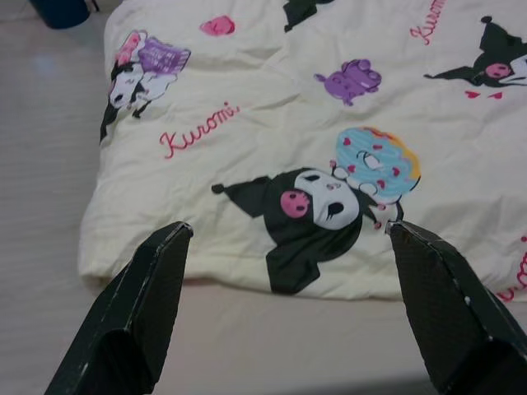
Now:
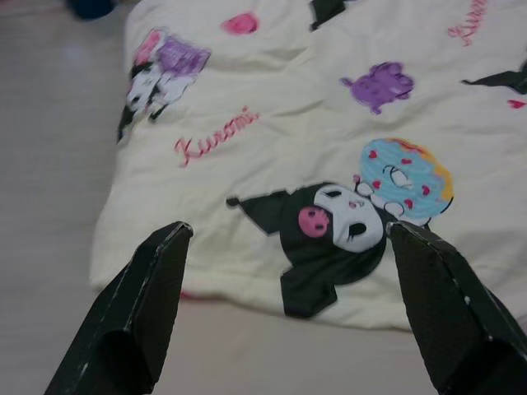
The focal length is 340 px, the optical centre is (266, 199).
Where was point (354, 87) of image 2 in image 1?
[327, 82]
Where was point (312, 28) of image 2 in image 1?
[286, 29]
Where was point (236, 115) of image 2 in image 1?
[218, 109]
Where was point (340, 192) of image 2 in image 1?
[318, 176]
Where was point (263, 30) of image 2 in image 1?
[240, 32]
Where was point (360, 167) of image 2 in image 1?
[335, 153]
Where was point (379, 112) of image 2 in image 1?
[351, 104]
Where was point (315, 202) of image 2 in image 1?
[296, 186]
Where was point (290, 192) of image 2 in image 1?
[271, 177]
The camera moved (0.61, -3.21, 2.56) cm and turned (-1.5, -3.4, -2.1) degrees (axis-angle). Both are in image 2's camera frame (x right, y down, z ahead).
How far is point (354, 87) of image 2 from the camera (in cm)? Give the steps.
In image 1: (327, 82)
Lens distortion: small
Corrected for the turn = (327, 82) rotated by (1.5, 3.4, 2.1) degrees = (353, 73)
Shift in y = 73 − 87 = -14 px
Pixels from centre = 73 − 199 = -126 px
Depth = (focal length × move down − pixels from centre × move ahead) / shift = (340 × (-3.21) − (-126) × 2.56) / (-14) = (-1091.4 − (-322.56)) / (-14) = -768.84 / (-14) = 54.9 cm
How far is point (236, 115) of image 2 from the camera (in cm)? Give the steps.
In image 1: (218, 109)
Lens distortion: small
Corrected for the turn = (218, 109) rotated by (1.5, 3.4, 2.1) degrees = (242, 99)
Shift in y = 99 − 115 = -16 px
Pixels from centre = 99 − 199 = -100 px
Depth = (focal length × move down − pixels from centre × move ahead) / shift = (340 × (-3.21) − (-100) × 2.56) / (-16) = (-1091.4 − (-256)) / (-16) = -835.4 / (-16) = 52.2 cm
